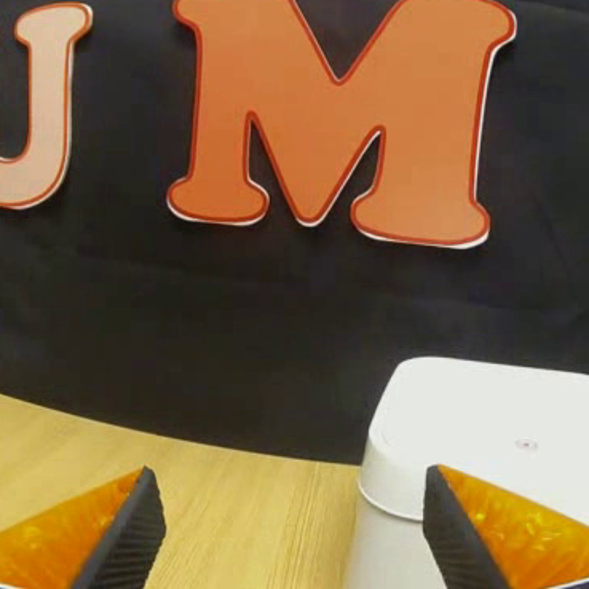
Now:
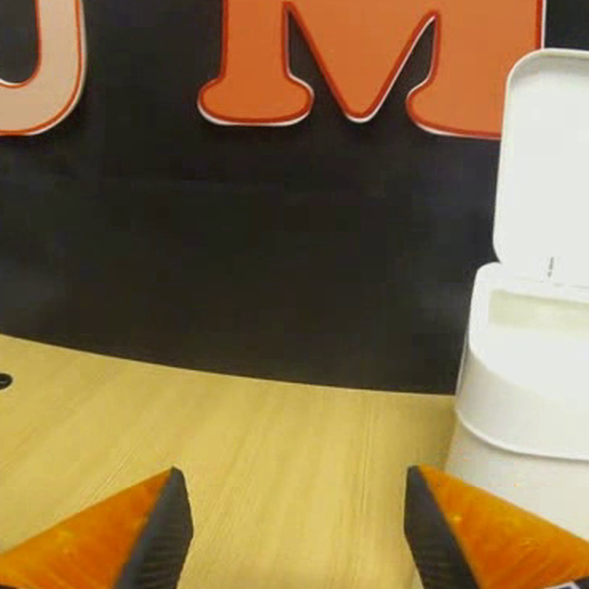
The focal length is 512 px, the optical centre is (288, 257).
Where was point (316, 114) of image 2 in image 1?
[271, 216]
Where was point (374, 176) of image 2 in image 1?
[320, 271]
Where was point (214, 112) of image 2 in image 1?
[181, 208]
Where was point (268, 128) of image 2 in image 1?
[228, 226]
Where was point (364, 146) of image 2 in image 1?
[313, 244]
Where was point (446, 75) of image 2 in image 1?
[387, 187]
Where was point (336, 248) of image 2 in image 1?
[282, 332]
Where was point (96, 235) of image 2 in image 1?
[68, 305]
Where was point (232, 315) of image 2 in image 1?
[187, 386]
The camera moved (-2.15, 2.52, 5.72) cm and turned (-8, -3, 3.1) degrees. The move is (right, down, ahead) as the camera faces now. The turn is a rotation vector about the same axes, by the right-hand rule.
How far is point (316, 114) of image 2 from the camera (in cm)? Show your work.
Same point in image 1: (271, 216)
Lens distortion: too large to triangulate
Estimated depth ≈ 44.0 cm
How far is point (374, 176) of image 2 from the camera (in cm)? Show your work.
Same point in image 1: (320, 271)
Lens distortion: too large to triangulate
Estimated depth ≈ 45.5 cm
